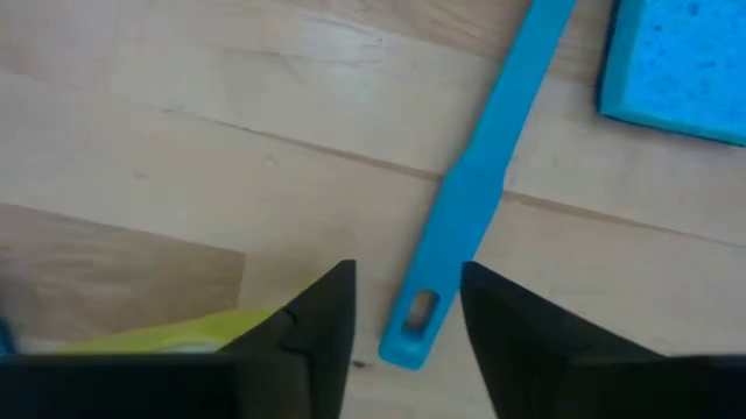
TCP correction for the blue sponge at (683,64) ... 9.5 cm to the right, 5.8 cm up
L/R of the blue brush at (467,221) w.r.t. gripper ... Right
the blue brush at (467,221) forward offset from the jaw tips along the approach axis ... 3.8 cm
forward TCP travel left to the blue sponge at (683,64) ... 4.3 cm
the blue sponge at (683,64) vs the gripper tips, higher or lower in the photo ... Higher
